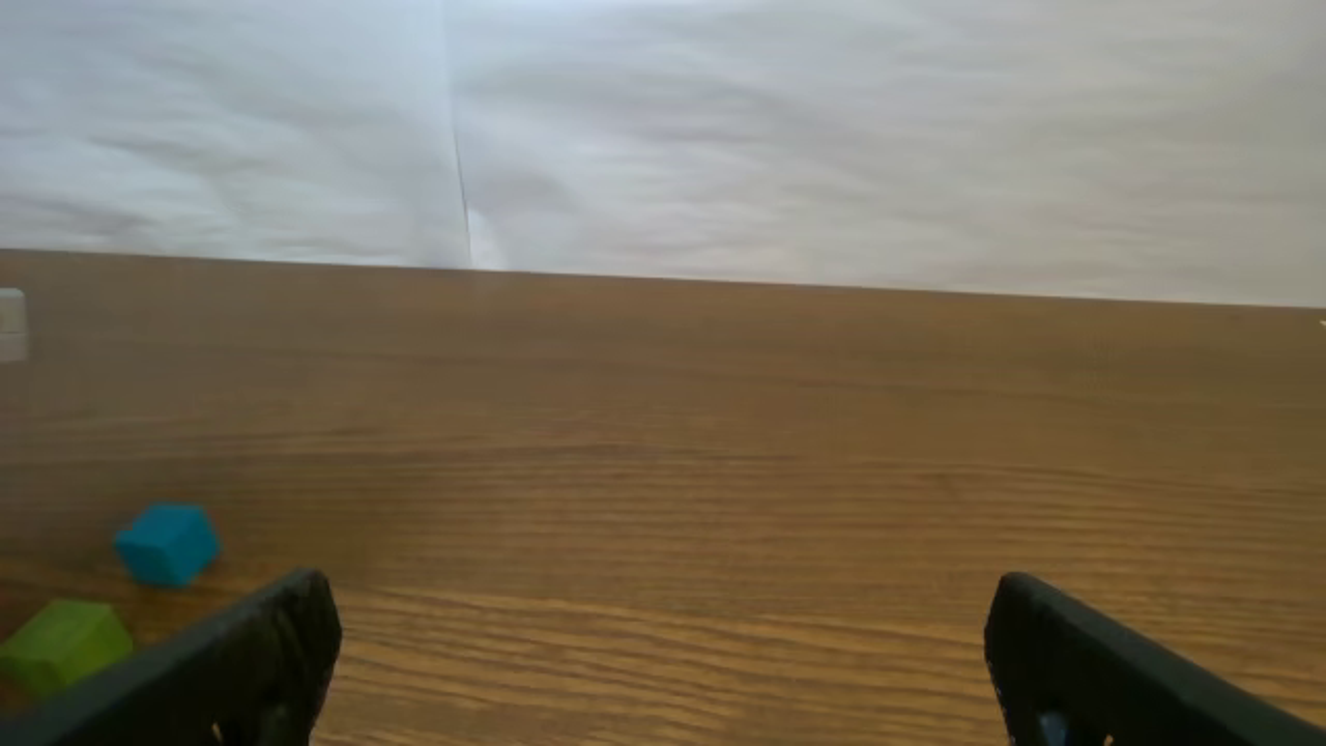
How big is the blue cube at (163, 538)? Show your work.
True span ≈ 4.0 cm
Edges: (141, 512), (196, 577)
Span in the image = √((196 - 141)² + (577 - 512)²) = 85 px
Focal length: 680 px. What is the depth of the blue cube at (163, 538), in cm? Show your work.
Distance from the camera = focal length · true span / span in the image = 680 · 4.0 / 85 = 32.0 cm
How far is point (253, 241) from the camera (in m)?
0.658
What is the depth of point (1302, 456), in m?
0.415
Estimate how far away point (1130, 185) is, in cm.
55.2
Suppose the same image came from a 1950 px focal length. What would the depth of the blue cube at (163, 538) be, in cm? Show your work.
Distance from the camera = focal length · true span / span in the image = 1950 · 4.0 / 85 = 91.8 cm
